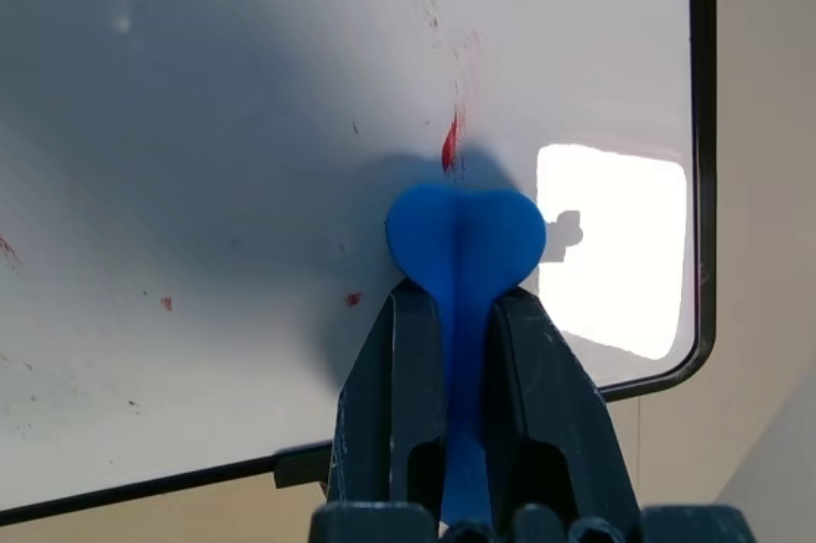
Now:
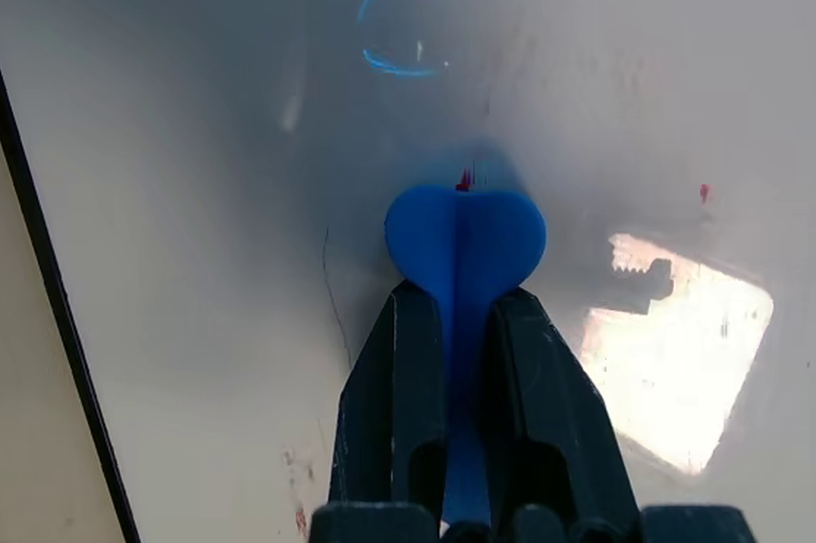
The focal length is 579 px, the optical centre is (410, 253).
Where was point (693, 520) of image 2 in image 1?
on the gripper
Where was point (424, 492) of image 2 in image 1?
on the gripper
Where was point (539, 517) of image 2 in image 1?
on the gripper
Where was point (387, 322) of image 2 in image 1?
on the gripper
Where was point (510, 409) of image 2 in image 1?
on the gripper
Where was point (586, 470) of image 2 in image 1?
on the gripper
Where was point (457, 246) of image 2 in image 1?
moved
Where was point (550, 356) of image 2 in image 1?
on the gripper
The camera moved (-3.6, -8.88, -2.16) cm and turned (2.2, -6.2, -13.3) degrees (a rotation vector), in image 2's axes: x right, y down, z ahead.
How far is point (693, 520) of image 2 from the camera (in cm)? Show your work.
Same point in image 1: it moves with the camera, so can't triangulate
Depth by eye ≈ 6.2 cm
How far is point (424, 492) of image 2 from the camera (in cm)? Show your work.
Same point in image 1: it moves with the camera, so can't triangulate
Depth by eye ≈ 7.6 cm
